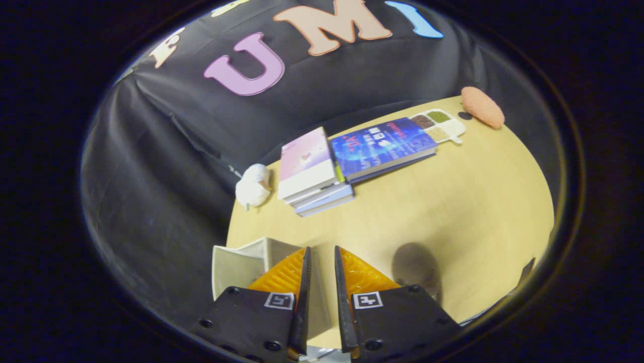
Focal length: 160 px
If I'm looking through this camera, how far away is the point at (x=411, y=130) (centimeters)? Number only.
39.9
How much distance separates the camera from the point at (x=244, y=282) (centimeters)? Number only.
31.7
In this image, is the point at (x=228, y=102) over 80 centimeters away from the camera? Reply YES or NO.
NO
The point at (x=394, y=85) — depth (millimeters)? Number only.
500
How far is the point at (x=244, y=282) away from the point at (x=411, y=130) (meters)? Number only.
0.651
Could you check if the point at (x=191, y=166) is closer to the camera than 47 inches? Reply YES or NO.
YES
